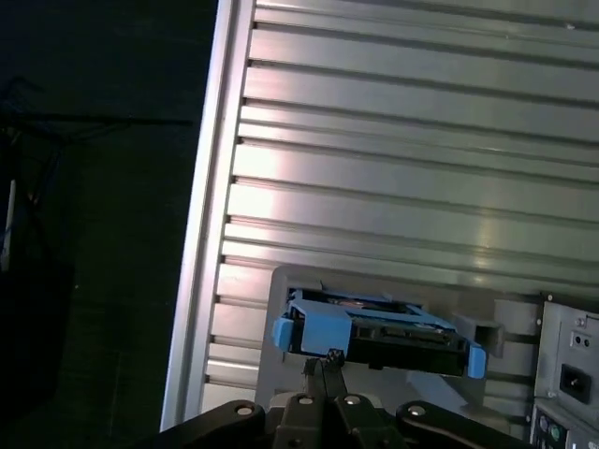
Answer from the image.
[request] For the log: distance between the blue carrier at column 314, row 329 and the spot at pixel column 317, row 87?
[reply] 25.7cm.
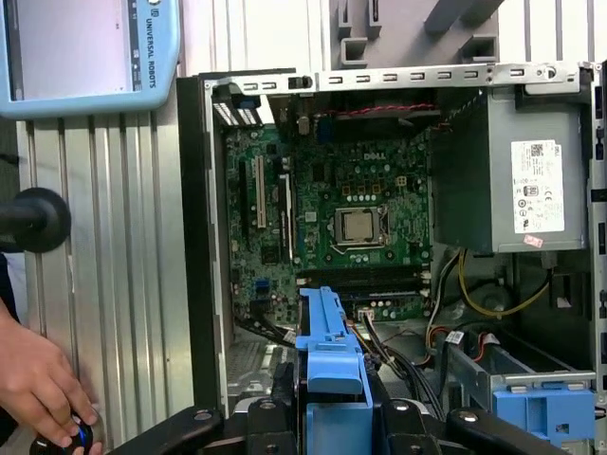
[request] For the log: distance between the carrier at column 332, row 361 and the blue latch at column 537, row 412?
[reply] 28.4cm.
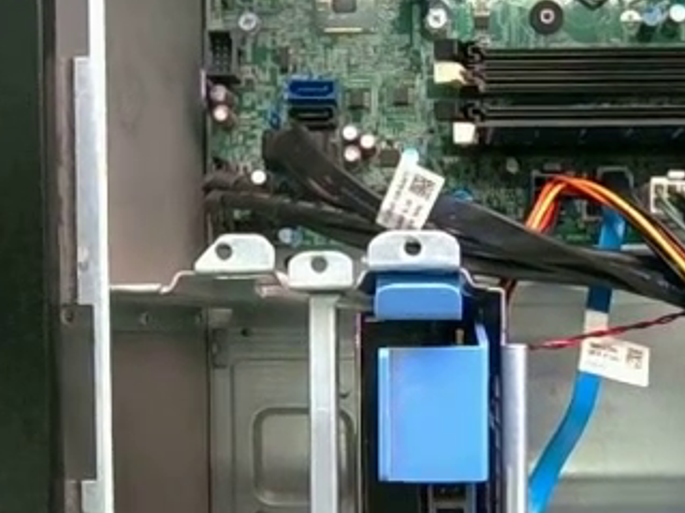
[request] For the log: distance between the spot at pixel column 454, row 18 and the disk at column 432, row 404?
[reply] 18.5cm.
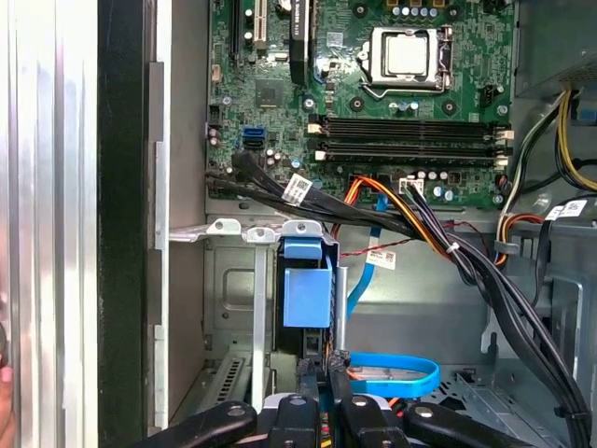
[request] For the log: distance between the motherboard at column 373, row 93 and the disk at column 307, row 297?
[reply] 19.7cm.
